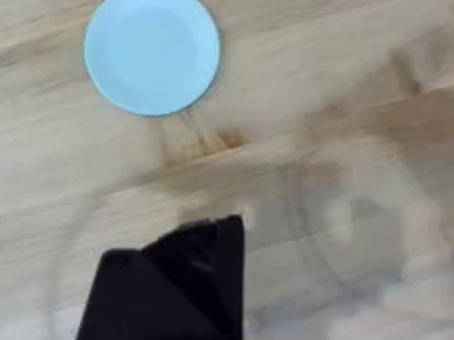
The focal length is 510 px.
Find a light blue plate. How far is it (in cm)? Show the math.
Location: (153, 38)
Opposite edges: (84, 49), (219, 49)
Size in the image = 219 - 84 = 135 px
True size ≈ 11.4 cm
Distance = focal length · true size / size in the image = 510 · 11.4 / 135 = 43.1 cm
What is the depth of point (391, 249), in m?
0.449
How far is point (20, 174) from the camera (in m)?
0.435
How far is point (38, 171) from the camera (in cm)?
43.6
